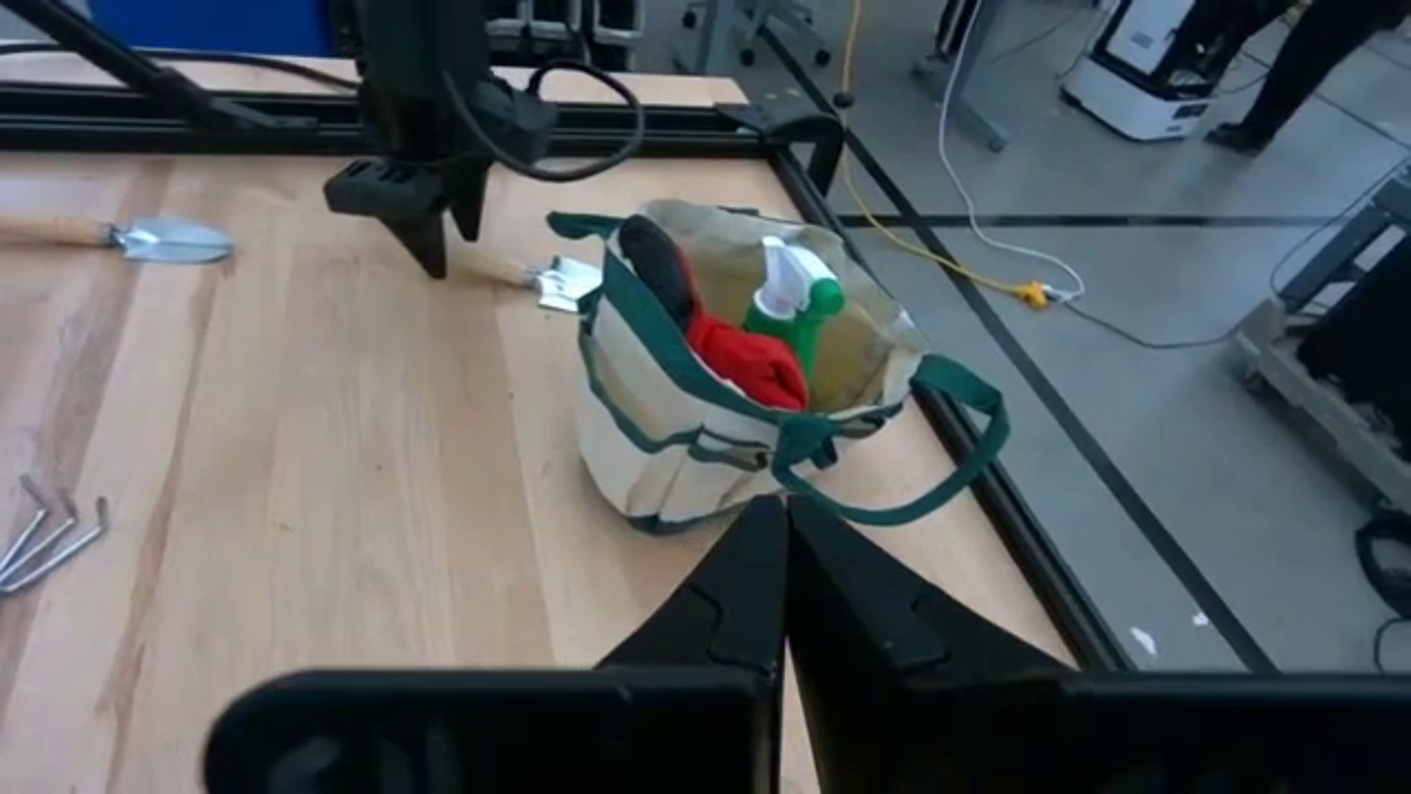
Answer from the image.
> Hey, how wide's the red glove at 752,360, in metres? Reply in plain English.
The span of the red glove at 752,360 from edge to edge is 0.027m.
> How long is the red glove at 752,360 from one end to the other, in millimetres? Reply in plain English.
The object referred to as the red glove at 752,360 is roughly 70mm long.
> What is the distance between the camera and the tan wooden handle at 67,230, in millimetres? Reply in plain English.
The depth of the tan wooden handle at 67,230 is 496mm.
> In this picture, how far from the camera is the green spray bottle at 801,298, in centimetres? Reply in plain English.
The green spray bottle at 801,298 appears at a camera distance of 37.1cm.
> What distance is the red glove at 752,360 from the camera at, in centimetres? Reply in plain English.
Along the camera's viewing axis, the red glove at 752,360 is 34.0cm out.
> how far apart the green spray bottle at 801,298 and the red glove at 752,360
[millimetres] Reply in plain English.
A string stretched from the green spray bottle at 801,298 to the red glove at 752,360 would measure 53mm.
